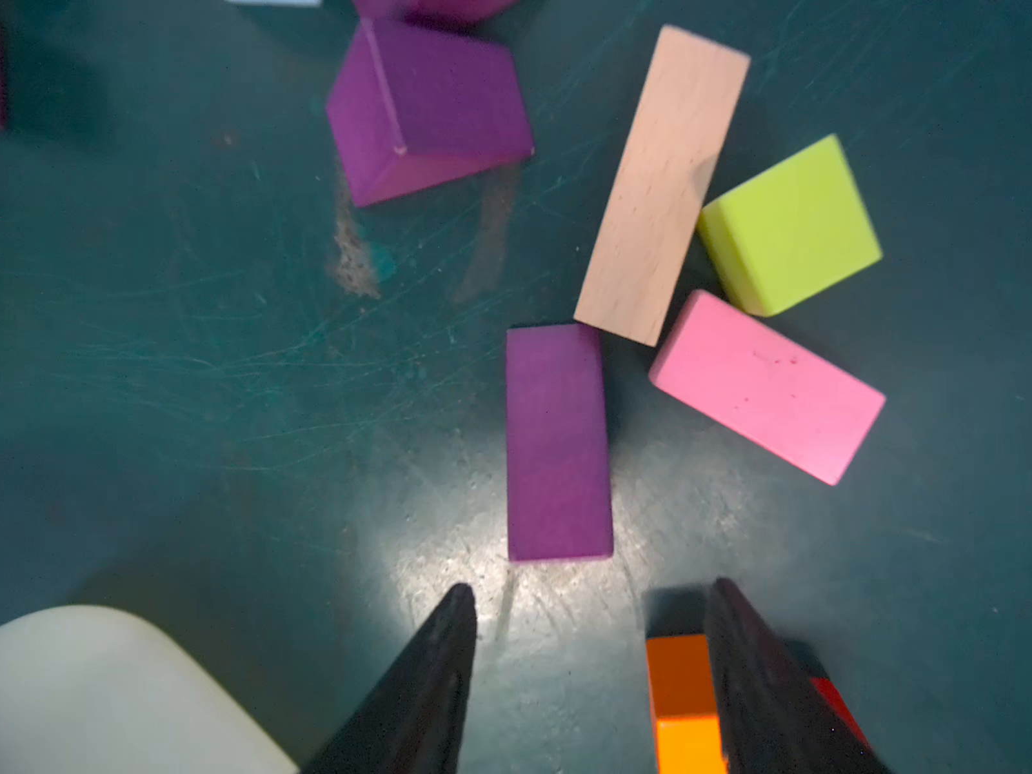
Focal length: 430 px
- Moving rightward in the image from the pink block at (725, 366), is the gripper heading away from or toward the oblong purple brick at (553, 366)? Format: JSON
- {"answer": "away from"}
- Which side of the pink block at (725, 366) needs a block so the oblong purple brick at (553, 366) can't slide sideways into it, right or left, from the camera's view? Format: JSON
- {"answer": "left"}
